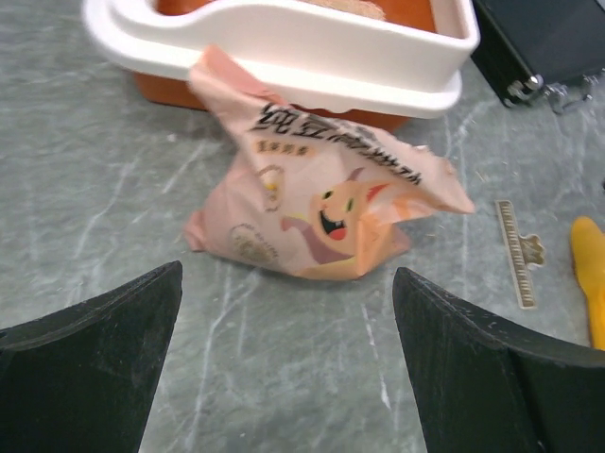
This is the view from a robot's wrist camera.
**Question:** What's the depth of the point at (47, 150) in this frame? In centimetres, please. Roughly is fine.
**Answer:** 37 centimetres

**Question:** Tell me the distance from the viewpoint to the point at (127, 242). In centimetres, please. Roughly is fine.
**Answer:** 36 centimetres

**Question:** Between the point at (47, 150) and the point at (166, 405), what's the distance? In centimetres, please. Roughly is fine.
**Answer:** 28 centimetres

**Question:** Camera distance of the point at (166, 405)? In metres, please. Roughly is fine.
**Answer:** 0.32 metres

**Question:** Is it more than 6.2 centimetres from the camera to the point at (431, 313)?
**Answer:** yes

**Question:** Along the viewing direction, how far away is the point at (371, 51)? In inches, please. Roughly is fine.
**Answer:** 13 inches

